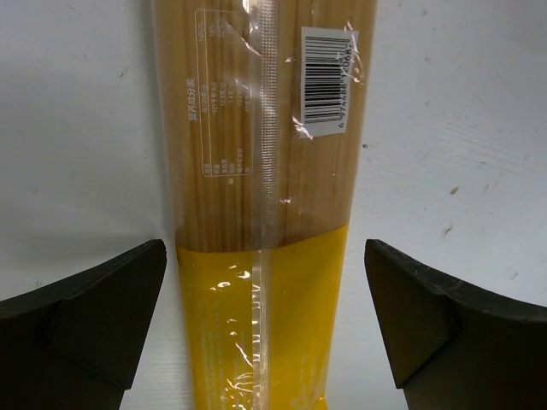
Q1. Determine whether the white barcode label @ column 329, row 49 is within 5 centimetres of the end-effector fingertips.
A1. No

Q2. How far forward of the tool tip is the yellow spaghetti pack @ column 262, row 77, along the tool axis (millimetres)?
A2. 24 millimetres or so.

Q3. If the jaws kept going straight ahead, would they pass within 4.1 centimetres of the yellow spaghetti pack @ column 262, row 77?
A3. No

